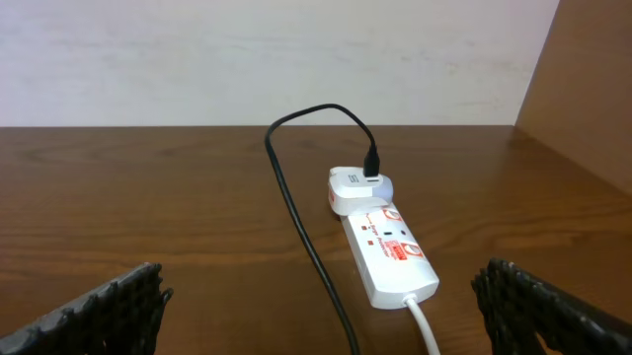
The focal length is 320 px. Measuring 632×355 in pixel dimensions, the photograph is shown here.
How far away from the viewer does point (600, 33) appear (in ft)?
1.684

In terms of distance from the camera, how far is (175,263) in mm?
307

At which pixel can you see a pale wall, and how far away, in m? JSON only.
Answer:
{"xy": [277, 59], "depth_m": 0.556}

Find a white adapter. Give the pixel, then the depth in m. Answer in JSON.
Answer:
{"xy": [355, 187], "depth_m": 0.343}

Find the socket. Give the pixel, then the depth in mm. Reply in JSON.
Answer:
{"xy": [390, 250], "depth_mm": 304}

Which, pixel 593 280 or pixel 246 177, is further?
pixel 246 177

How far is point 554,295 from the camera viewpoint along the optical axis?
69mm

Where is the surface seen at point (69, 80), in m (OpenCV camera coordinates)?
(-0.400, -0.157, 0.521)

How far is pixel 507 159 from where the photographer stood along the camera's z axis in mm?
547

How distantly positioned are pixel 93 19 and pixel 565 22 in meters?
0.796

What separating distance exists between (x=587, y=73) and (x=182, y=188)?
675mm

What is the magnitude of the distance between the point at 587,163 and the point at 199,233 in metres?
0.631

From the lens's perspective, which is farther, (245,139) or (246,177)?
(245,139)

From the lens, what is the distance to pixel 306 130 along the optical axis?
23.65 inches

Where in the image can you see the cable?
(294, 212)

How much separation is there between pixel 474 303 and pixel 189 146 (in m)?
0.451

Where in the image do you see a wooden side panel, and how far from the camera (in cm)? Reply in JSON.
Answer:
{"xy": [583, 90], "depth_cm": 54.6}

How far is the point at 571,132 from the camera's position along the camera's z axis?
1.874 feet

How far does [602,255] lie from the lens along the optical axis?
0.350m

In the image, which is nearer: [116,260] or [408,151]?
[116,260]

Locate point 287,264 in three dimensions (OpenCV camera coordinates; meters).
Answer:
(-0.025, 0.087, 0.313)

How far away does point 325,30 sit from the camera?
54.4 centimetres
